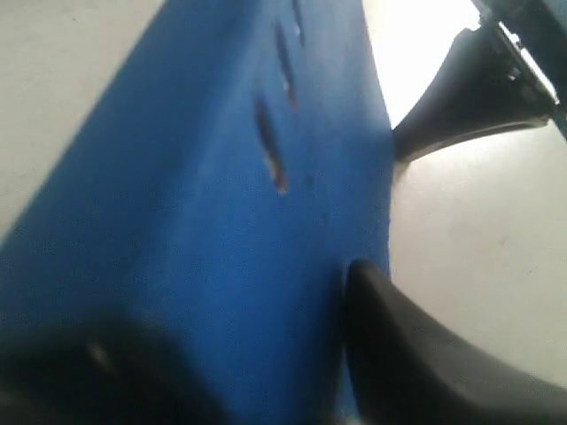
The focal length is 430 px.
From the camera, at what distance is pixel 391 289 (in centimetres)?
10.2

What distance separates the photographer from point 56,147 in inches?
6.79

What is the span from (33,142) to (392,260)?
165mm

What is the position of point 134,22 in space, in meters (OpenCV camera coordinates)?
(-0.076, -0.088, 0.227)

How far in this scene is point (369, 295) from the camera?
105 millimetres

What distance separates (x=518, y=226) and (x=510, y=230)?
0.010 meters

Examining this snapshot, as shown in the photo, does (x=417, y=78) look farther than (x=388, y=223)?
Yes

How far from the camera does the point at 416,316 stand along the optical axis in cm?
8.9

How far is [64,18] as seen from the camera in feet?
0.692

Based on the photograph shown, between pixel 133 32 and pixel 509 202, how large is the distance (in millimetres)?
244

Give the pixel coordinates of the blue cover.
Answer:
(204,177)

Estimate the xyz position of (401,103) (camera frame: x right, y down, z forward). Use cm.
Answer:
(8.0, -6.0, 29.0)

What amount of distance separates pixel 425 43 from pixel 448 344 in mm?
322

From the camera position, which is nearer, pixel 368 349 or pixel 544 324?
pixel 368 349

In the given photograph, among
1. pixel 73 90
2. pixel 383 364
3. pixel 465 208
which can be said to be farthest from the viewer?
pixel 465 208

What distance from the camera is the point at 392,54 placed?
1.050 ft

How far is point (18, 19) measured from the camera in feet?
0.654

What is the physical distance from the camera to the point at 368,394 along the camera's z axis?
10.8 centimetres
